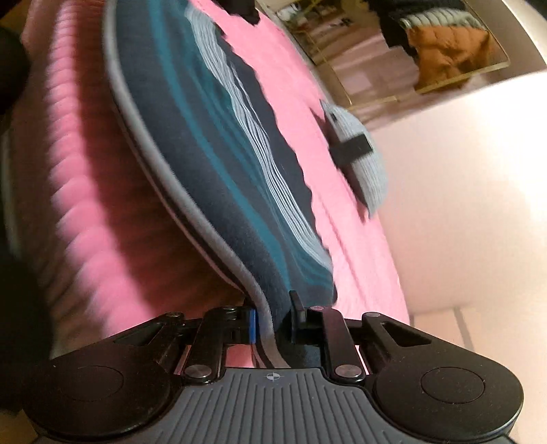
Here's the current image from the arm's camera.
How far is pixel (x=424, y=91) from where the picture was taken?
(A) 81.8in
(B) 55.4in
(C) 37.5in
B
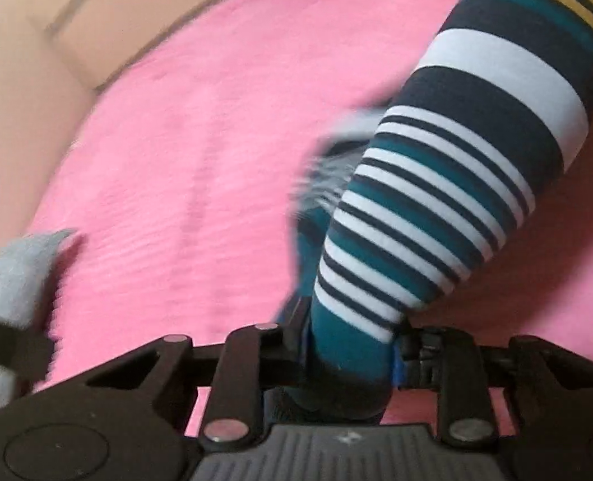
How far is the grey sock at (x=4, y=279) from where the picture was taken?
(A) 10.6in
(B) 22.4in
B
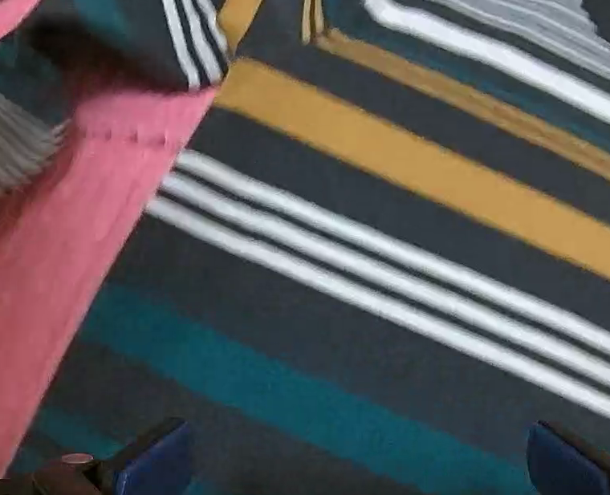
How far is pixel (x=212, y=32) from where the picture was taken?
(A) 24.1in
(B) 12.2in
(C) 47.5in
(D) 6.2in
B
